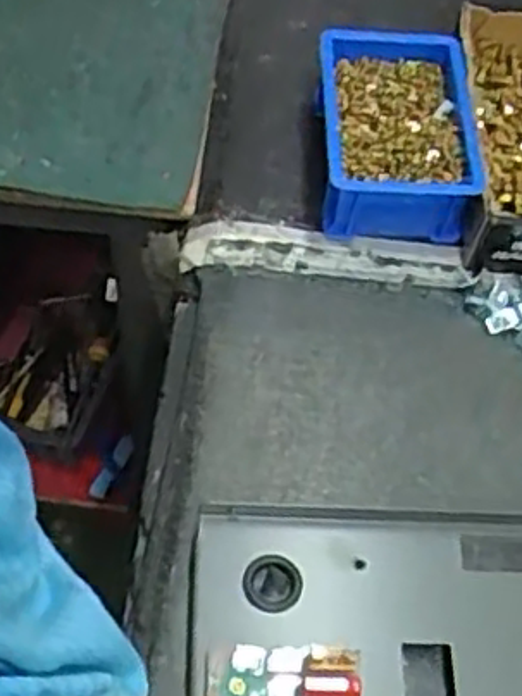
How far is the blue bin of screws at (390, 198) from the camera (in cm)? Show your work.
Opposite edges: (398, 31), (398, 239)
True size ≈ 13.9 cm
Apparent size = 239 - 31 = 208 px
Focal length ≈ 970 px
Distance from the camera = focal length × true size / apparent size = 970 × 13.9 / 208 = 64.8 cm
